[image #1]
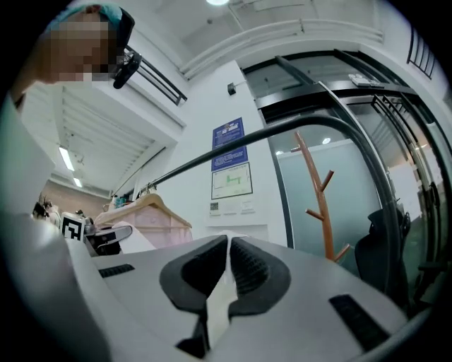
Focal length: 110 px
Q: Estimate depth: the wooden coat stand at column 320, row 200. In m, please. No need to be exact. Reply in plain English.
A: Depth: 0.34m.
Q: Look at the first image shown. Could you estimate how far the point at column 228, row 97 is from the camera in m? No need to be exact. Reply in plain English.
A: That's 1.06m.
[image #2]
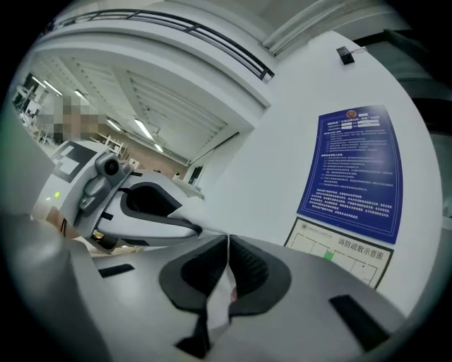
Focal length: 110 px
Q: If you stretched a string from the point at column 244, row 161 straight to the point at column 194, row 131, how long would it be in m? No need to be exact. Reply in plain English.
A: The distance is about 1.82m.
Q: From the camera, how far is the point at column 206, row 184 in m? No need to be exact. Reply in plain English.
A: About 1.47m.
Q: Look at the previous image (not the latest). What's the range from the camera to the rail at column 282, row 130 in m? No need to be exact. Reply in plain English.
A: It's roughly 0.22m from the lens.
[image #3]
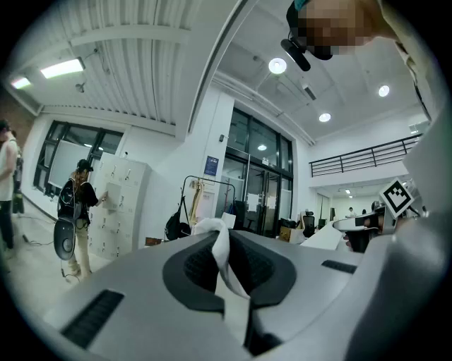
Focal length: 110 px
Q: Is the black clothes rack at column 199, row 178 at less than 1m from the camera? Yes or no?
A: no
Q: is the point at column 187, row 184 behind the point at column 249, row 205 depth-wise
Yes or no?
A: no
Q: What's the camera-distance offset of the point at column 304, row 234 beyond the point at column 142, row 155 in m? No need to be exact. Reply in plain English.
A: That's about 0.98m.
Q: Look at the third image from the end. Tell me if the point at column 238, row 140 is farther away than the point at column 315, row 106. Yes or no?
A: no
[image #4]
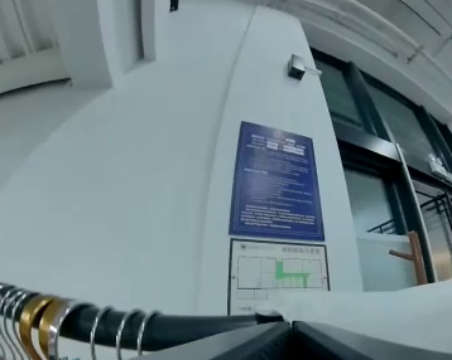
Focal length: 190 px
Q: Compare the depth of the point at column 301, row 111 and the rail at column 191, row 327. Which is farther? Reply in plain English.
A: the point at column 301, row 111
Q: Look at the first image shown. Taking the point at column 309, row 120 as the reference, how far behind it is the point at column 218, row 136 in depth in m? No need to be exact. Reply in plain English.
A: The point at column 218, row 136 sits 0.71m further back.
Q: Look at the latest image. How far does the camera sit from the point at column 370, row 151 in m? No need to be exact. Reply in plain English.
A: 1.20m from the camera.
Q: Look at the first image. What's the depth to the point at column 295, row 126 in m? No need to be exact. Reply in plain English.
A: 0.20m or so.
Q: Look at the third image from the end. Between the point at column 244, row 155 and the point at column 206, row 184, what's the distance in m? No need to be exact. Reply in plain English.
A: They're about 0.78m apart.
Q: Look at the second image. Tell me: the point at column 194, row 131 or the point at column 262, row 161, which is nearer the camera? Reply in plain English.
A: That would be the point at column 262, row 161.
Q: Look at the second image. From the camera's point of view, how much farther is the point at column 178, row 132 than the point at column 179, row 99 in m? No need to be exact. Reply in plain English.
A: Close to 1.21m.
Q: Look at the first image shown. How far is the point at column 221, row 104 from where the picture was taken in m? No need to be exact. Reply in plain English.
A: Roughly 1.08m.
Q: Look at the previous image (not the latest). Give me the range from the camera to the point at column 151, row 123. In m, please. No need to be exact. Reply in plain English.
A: About 1.96m from the camera.
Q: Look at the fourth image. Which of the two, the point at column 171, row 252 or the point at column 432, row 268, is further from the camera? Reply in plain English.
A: My answer is the point at column 432, row 268.
